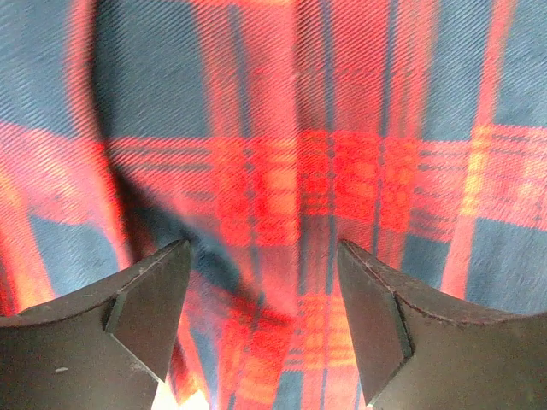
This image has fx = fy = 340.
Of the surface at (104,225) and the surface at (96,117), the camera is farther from the surface at (104,225).
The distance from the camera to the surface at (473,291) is seven inches.
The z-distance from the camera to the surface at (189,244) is six inches.
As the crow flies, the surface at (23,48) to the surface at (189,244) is three inches.
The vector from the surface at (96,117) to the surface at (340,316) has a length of five inches.
